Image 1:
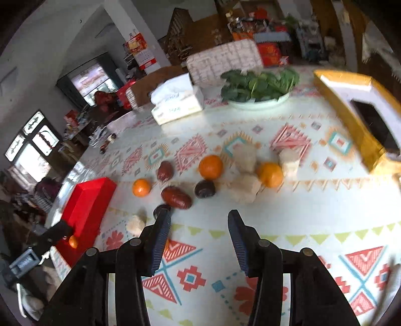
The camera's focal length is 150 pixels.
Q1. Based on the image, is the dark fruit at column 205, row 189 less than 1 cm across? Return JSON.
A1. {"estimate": false}

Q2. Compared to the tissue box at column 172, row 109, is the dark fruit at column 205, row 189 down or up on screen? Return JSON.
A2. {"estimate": "down"}

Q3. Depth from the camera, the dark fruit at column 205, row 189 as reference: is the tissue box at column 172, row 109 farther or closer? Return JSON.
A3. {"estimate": "farther"}

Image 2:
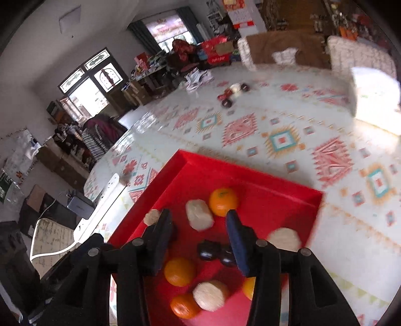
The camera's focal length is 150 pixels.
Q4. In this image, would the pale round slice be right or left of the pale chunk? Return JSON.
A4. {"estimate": "right"}

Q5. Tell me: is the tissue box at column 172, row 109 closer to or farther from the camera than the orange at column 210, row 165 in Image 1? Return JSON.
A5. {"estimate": "farther"}

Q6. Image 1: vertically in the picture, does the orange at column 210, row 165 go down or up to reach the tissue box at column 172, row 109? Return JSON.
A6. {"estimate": "up"}

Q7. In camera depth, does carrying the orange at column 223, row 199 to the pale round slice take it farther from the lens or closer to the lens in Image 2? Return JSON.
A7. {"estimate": "closer"}

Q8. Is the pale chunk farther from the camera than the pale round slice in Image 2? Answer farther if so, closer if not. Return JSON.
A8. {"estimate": "farther"}

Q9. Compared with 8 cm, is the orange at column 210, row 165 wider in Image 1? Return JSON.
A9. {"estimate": false}

